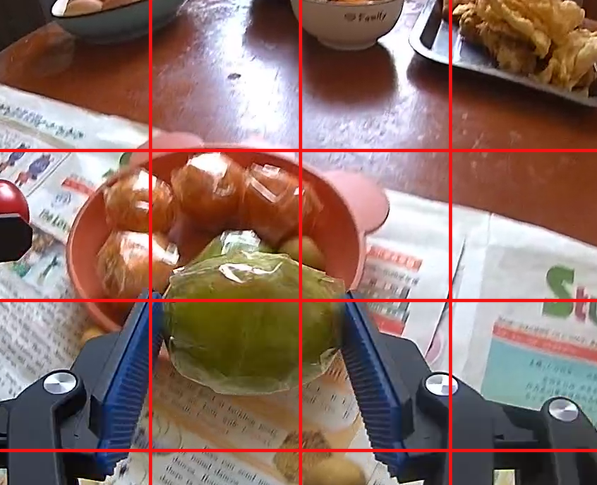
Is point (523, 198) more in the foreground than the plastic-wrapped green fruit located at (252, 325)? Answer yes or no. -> no
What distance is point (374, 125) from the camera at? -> 309 mm
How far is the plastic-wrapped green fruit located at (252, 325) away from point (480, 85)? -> 333 mm
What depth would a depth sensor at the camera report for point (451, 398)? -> 79 mm
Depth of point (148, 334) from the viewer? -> 103 mm
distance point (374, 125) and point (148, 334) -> 252 mm
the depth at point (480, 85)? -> 342 mm
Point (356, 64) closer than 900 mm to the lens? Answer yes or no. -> yes
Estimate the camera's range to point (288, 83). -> 351 mm
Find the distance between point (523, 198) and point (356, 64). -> 196 mm
